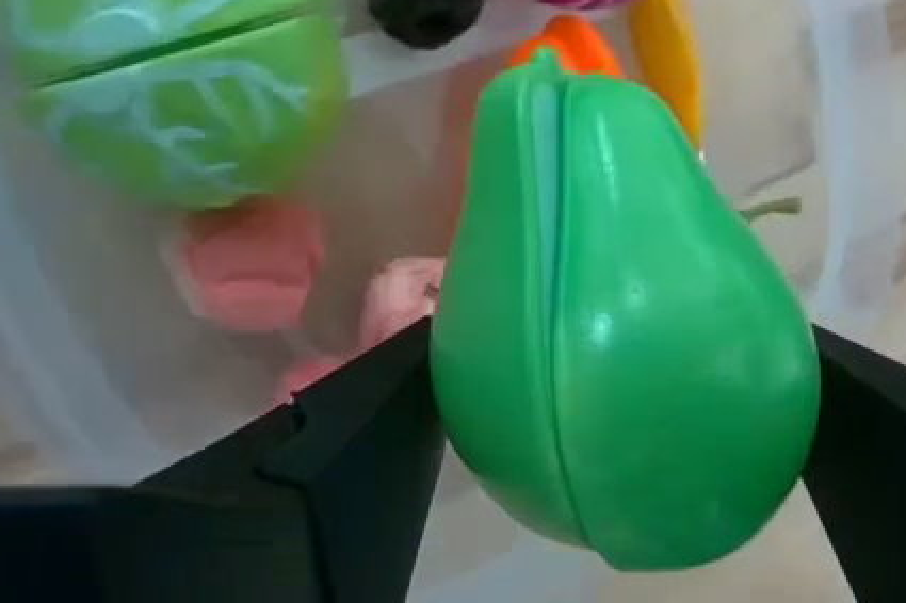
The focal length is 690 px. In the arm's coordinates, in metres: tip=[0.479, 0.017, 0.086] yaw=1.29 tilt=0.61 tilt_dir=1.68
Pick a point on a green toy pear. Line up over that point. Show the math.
Green toy pear: at (610, 318)
Going straight down, the gripper lands at: (437, 274)
Error right in the image: about -0.019 m (measured parallel to the ground, though from here the point appears right of the landing spot)
Error up in the image: about 0.013 m (measured parallel to the ground, though from here the point appears below the landing spot)
Image right, in the arm's axes = (cos(yaw), sin(yaw)) = (cos(1.29), sin(1.29)) = (0.277, 0.961)
Image up, in the arm's axes = (-sin(yaw), cos(yaw)) = (-0.961, 0.277)
Move = error right * image right + error up * image up = -0.019 * (0.277, 0.961) + 0.013 * (-0.961, 0.277) = (-0.018, -0.015) m
Goal = tip + move = (0.479, 0.017) + (-0.018, -0.015) = (0.461, 0.002) m
Length of the move = sqrt((-0.018)^2 + (-0.015)^2) = 0.023 m
Lined up before the move (within 0.02 m)? 0.023 >= 0.02, so no
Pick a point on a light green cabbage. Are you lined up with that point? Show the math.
Light green cabbage: at (173, 28)
Going straight down, the gripper lands at: (437, 274)
Error right in the image: about -0.057 m
Error up in the image: about 0.048 m
Image right, in the arm's axes = (cos(yaw), sin(yaw)) = (cos(1.29), sin(1.29)) = (0.277, 0.961)
Image up, in the arm's axes = (-sin(yaw), cos(yaw)) = (-0.961, 0.277)
Move = error right * image right + error up * image up = -0.057 * (0.277, 0.961) + 0.048 * (-0.961, 0.277) = (-0.062, -0.041) m
Goal = tip + move = (0.479, 0.017) + (-0.062, -0.041) = (0.417, -0.024) m
Length of the move = sqrt((-0.062)^2 + (-0.041)^2) = 0.074 m
Lined up (within 0.02 m)? 0.074 >= 0.02, so no
